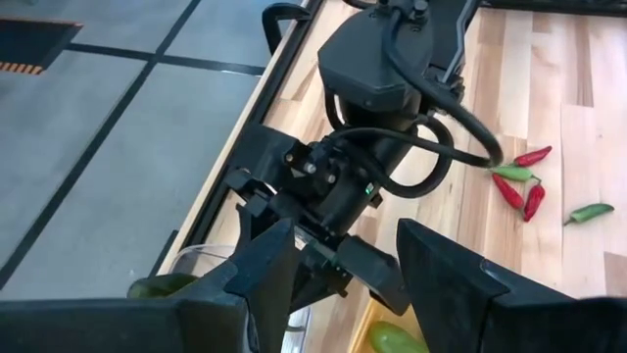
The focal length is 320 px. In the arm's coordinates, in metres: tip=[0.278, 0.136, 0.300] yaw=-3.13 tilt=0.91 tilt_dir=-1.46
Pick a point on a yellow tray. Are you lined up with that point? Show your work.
Yellow tray: pixel (377, 314)
Going straight down, the gripper lands at: (358, 325)
Error right in the image ~ 0.021 m
Error up in the image ~ 0.016 m
Image right, in the arm's axes = (cos(yaw), sin(yaw)) = (cos(-3.13), sin(-3.13)) = (-1.000, -0.012)
Image up, in the arm's axes = (-sin(yaw), cos(yaw)) = (0.012, -1.000)
Move = error right * image right + error up * image up = 0.021 * (-1.000, -0.012) + 0.016 * (0.012, -1.000) = (-0.021, -0.016) m
Target = tip + move = (0.278, 0.136) + (-0.021, -0.016) = (0.257, 0.120) m
Distance to move = sqrt((-0.021)**2 + (-0.016)**2) = 0.026 m
Lined up (within 0.02 m)? 0.026 >= 0.02, so no
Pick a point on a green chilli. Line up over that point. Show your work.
Green chilli: pixel (584, 214)
Going straight down, the gripper lands at: (358, 325)
Error right in the image ~ 0.287 m
Error up in the image ~ 0.128 m
Image right, in the arm's axes = (cos(yaw), sin(yaw)) = (cos(-3.13), sin(-3.13)) = (-1.000, -0.012)
Image up, in the arm's axes = (-sin(yaw), cos(yaw)) = (0.012, -1.000)
Move = error right * image right + error up * image up = 0.287 * (-1.000, -0.012) + 0.128 * (0.012, -1.000) = (-0.285, -0.131) m
Target = tip + move = (0.278, 0.136) + (-0.285, -0.131) = (-0.007, 0.005) m
Distance to move = sqrt((-0.285)**2 + (-0.131)**2) = 0.314 m
Lined up before moving (within 0.02 m)? 0.314 >= 0.02, so no
